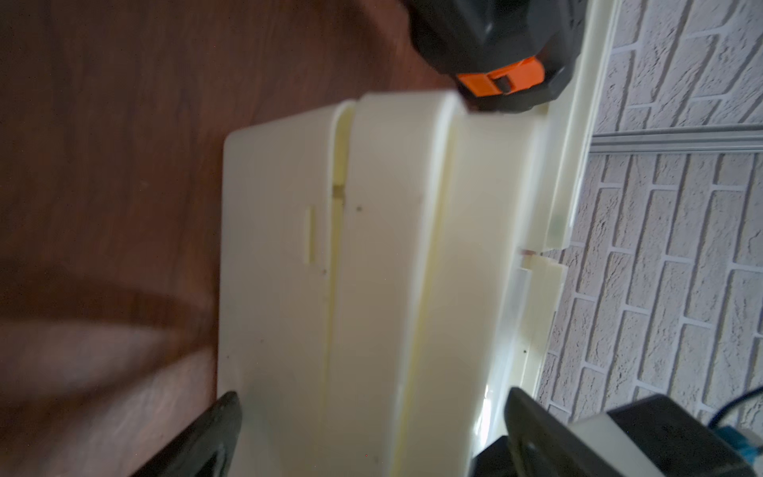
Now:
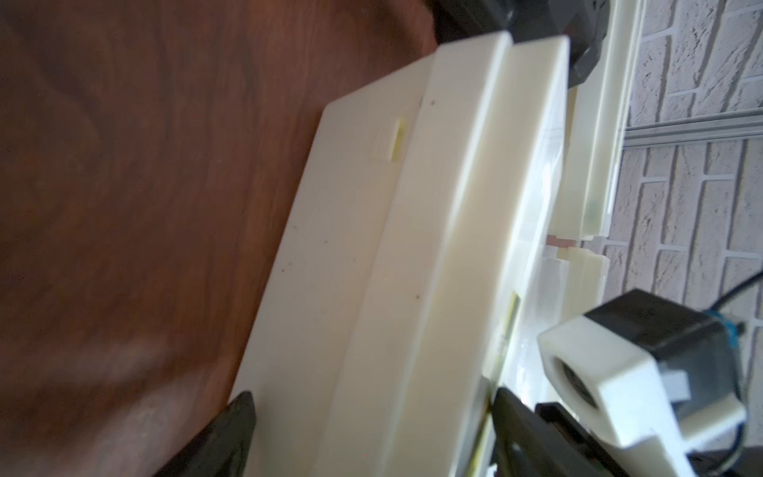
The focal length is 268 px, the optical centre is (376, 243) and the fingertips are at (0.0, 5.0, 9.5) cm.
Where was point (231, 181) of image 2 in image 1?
[163, 208]
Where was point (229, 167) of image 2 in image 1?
[159, 191]
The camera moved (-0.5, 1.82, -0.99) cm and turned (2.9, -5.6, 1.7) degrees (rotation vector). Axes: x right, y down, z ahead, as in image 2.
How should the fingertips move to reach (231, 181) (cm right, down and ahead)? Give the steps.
Match in image 1: (163, 208)
Lens distortion: small
With the camera's turn undone = (163, 208) rotated by (-2.9, 5.6, -1.7) degrees = (203, 229)
Shift in y = 229 − 181 = 48 px
Pixels from centre = 229 − 243 = -14 px
Depth = (focal length × move down − pixels from centre × move ahead) ÷ shift = (268 × 1.82 − (-14) × (-0.99)) ÷ 48 = (487.76 − 13.86) ÷ 48 = 473.9 ÷ 48 = 9.9 cm
Right of the camera ≈ -5.3 cm
Down from the camera ≈ -2.1 cm
Offset = (right, down, depth) − fingertips = (-5.3, -2.1, 9.9) − (0.0, 5.0, 9.5) = (-5.3, -7.1, 0.4) cm
If I closed now, would that point be between the fingertips? no
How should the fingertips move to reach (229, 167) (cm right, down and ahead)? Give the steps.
Match in image 1: (159, 191)
Lens distortion: small
With the camera's turn undone = (159, 191) rotated by (-2.9, 5.6, -1.7) degrees = (200, 214)
Shift in y = 214 − 167 = 47 px
Pixels from centre = 214 − 243 = -29 px
Depth = (focal length × move down − pixels from centre × move ahead) ÷ shift = (268 × 1.82 − (-29) × (-0.99)) ÷ 47 = (487.76 − 28.71) ÷ 47 = 459.05 ÷ 47 = 9.8 cm
Right of the camera ≈ -5.4 cm
Down from the camera ≈ -2.6 cm
Offset = (right, down, depth) − fingertips = (-5.4, -2.6, 9.8) − (0.0, 5.0, 9.5) = (-5.4, -7.6, 0.3) cm
If I closed now, would that point be between the fingertips? no
